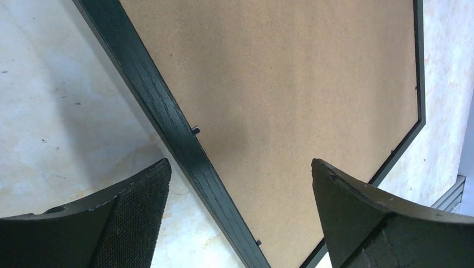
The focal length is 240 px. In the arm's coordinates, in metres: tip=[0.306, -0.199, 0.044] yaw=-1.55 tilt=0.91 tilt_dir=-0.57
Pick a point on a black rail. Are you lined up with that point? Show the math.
Black rail: pixel (184, 145)
Going straight down, the gripper lands at: (219, 156)
Gap right in the image ≈ -0.027 m
Gap up in the image ≈ 0.012 m
Image right, in the arm's axes = (cos(yaw), sin(yaw)) = (cos(-1.55), sin(-1.55)) = (0.021, -1.000)
Image up, in the arm's axes = (-sin(yaw), cos(yaw)) = (1.000, 0.021)
Move = gap right × image right + gap up × image up = -0.027 × (0.021, -1.000) + 0.012 × (1.000, 0.021) = (0.011, 0.027) m
Target = tip + move = (0.306, -0.199) + (0.011, 0.027) = (0.317, -0.172) m
Length of the move = √(0.011² + 0.027²) = 0.029 m
Lined up (within 0.02 m)? 0.029 ≥ 0.02, so no
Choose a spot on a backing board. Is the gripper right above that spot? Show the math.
Backing board: pixel (290, 84)
Going straight down, the gripper lands at: (219, 156)
Gap right in the image ≈ 0.068 m
Gap up in the image ≈ 0.053 m
Image right, in the arm's axes = (cos(yaw), sin(yaw)) = (cos(-1.55), sin(-1.55)) = (0.021, -1.000)
Image up, in the arm's axes = (-sin(yaw), cos(yaw)) = (1.000, 0.021)
Move = gap right × image right + gap up × image up = 0.068 × (0.021, -1.000) + 0.053 × (1.000, 0.021) = (0.054, -0.067) m
Target = tip + move = (0.306, -0.199) + (0.054, -0.067) = (0.360, -0.266) m
Length of the move = √(0.054² + (-0.067)²) = 0.086 m
Lined up (within 0.02 m)? 0.086 ≥ 0.02, so no
